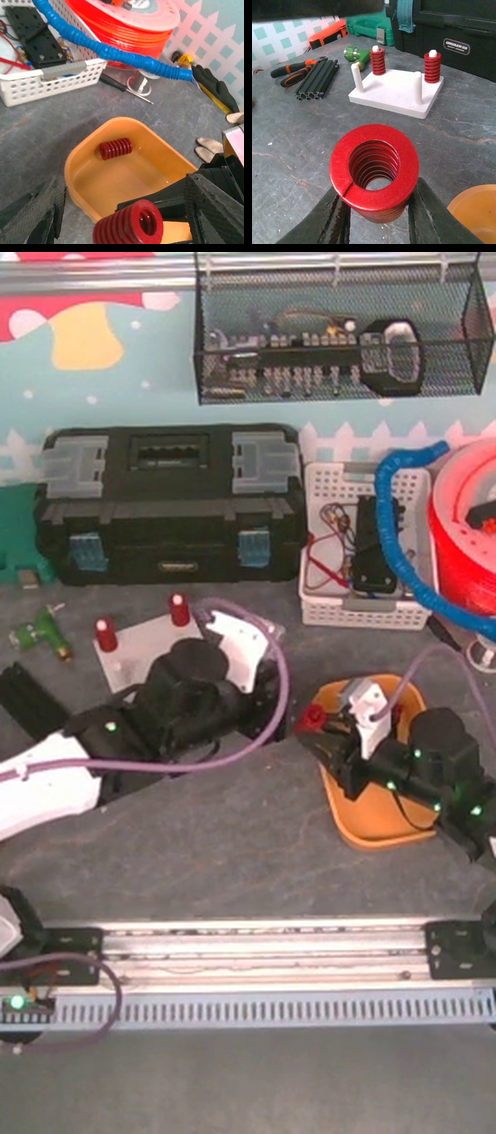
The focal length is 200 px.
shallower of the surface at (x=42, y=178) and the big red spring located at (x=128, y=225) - The big red spring located at (x=128, y=225).
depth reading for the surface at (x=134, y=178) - 34.7 centimeters.
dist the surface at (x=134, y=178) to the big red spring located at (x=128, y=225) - 21.7 centimeters.
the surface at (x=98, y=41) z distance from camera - 40.8 centimeters.
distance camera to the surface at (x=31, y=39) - 42.8 centimeters.
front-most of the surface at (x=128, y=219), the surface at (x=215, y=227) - The surface at (x=215, y=227).
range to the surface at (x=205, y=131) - 47.8 centimeters.
